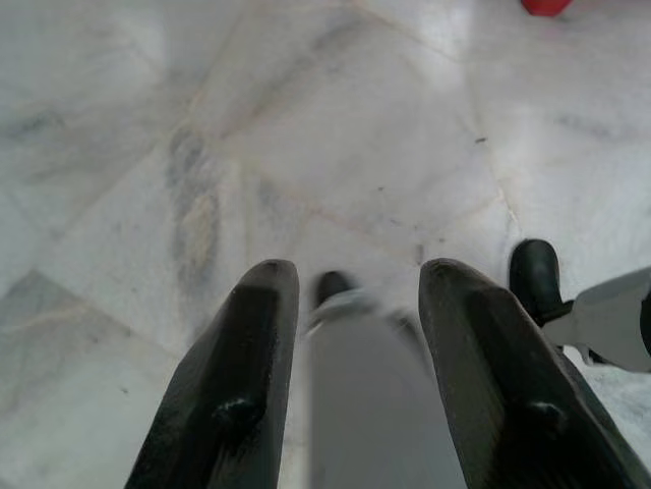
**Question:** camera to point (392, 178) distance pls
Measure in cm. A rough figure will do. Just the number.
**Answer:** 65

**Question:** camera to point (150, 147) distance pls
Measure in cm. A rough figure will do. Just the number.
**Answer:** 66

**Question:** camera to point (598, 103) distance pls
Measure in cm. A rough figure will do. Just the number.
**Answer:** 66

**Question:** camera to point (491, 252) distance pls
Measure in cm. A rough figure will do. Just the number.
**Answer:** 65

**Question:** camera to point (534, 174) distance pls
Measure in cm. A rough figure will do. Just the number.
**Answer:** 65

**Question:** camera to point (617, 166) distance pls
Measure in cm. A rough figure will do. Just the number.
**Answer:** 66

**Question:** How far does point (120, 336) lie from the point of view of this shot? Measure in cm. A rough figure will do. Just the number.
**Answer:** 66

